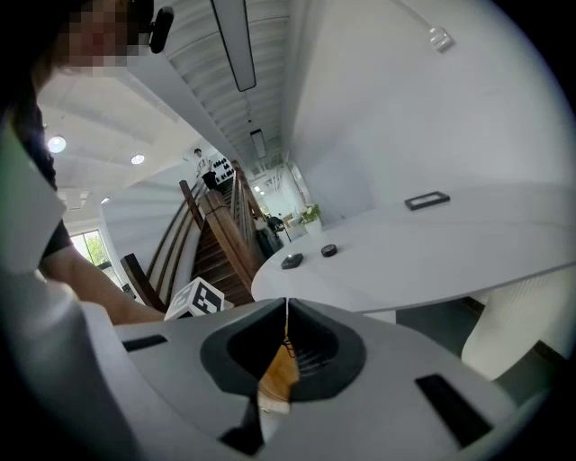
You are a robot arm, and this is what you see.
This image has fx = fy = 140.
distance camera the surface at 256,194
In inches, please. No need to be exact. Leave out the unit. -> 177
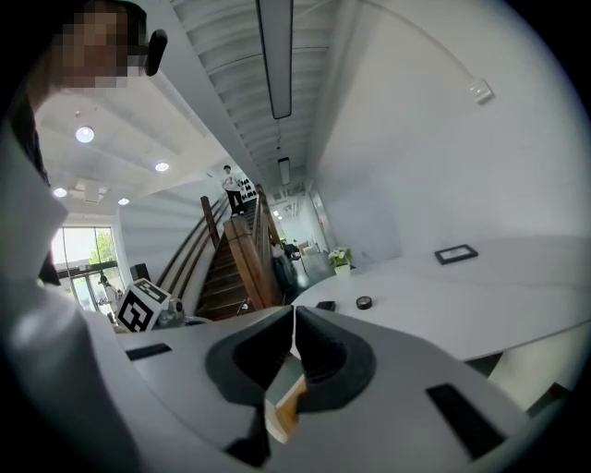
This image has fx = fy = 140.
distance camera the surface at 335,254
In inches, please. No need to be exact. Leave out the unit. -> 25
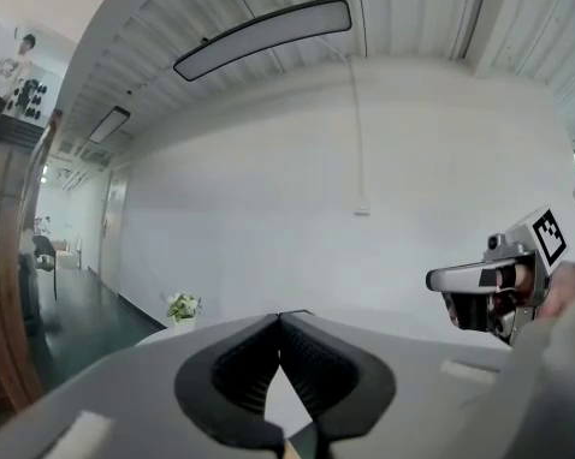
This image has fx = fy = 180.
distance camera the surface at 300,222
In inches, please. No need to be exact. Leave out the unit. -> 47
